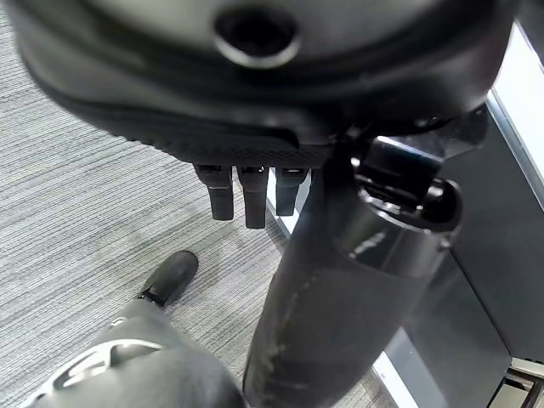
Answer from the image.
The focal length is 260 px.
If I drew a straight line from the surface at <73, 266> to the surface at <305, 367>, how long would it be? I get 60.6 centimeters.
What's the camera's distance to the surface at <249, 133>? I'd say 6.2 centimeters.
Quick one: the surface at <103, 149> nearer the lens than the surface at <340, 207>? no
Estimate the camera's range to the surface at <305, 367>. Its depth is about 9.7 centimeters.
